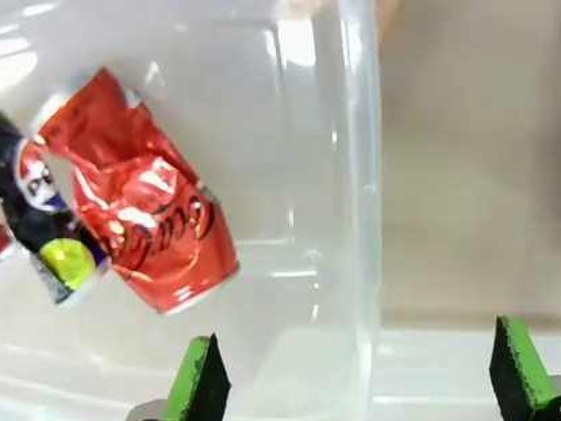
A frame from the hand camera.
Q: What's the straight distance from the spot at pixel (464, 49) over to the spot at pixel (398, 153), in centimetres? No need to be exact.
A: The distance separating the spot at pixel (464, 49) and the spot at pixel (398, 153) is roughly 9 cm.
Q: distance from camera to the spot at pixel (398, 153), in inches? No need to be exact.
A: From the viewpoint of this photo, the spot at pixel (398, 153) is 13 in away.
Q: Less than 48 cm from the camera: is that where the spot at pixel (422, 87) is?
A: Yes
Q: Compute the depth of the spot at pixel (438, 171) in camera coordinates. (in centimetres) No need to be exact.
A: The z-distance from the camera to the spot at pixel (438, 171) is 33 cm.
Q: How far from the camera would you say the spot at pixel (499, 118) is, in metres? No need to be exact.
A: The distance from the camera to the spot at pixel (499, 118) is 0.31 m.
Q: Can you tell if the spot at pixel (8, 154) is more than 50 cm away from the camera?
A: No
